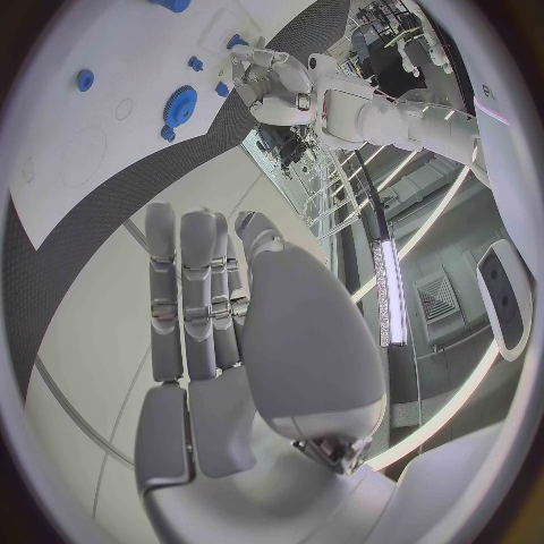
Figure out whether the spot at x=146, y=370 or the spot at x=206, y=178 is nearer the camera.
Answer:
The spot at x=146, y=370.
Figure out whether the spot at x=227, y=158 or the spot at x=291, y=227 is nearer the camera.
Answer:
The spot at x=227, y=158.
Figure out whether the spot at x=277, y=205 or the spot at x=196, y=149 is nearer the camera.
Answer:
The spot at x=196, y=149.
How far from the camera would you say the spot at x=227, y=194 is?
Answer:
130 cm.
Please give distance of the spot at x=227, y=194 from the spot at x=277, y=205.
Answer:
50 cm.
